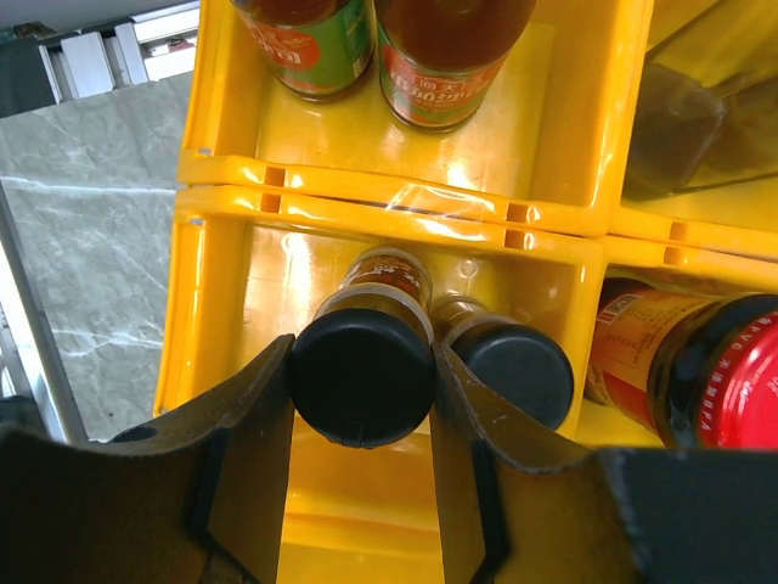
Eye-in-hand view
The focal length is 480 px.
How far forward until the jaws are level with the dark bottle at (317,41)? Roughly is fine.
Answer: 10 centimeters
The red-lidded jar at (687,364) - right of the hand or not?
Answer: yes
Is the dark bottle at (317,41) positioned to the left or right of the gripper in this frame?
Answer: left
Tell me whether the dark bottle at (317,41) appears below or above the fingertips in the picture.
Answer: above
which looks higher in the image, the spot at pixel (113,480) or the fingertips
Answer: the fingertips
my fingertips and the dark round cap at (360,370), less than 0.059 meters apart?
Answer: yes
